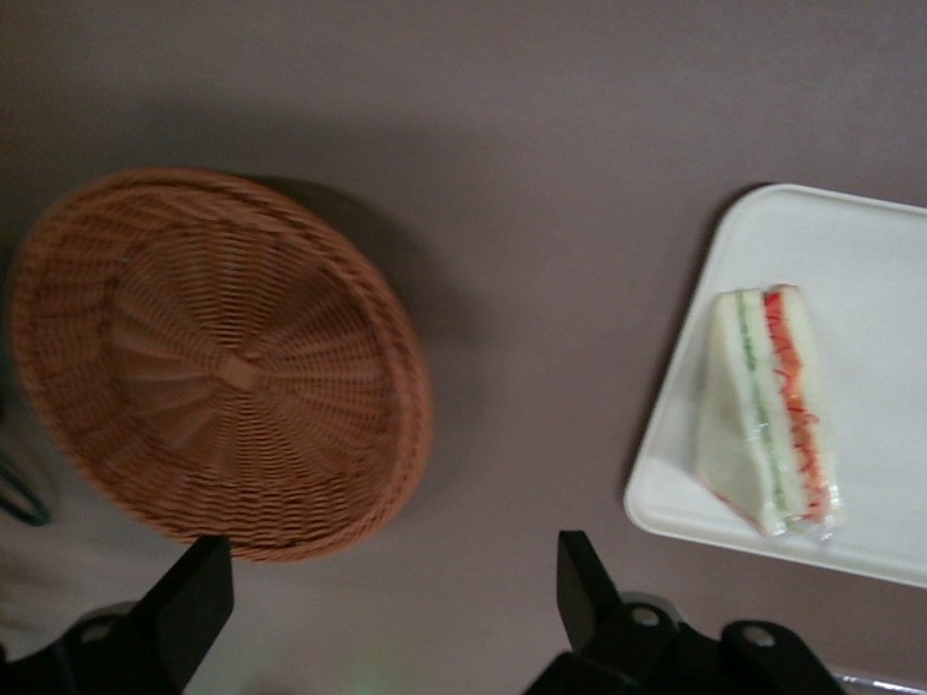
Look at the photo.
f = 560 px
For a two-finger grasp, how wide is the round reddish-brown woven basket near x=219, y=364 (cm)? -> 28.7 cm
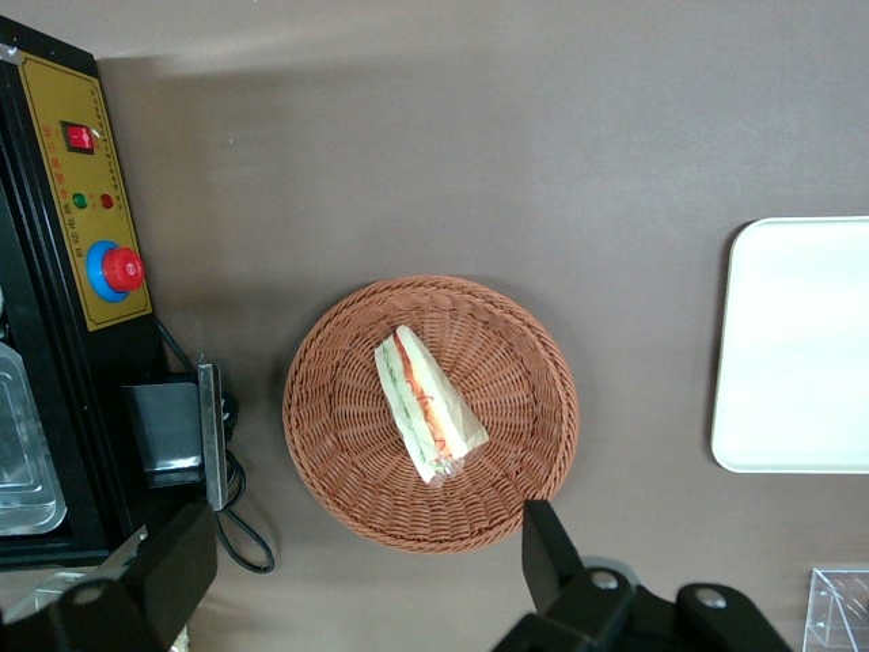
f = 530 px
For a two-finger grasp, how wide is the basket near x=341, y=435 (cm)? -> 29.2 cm
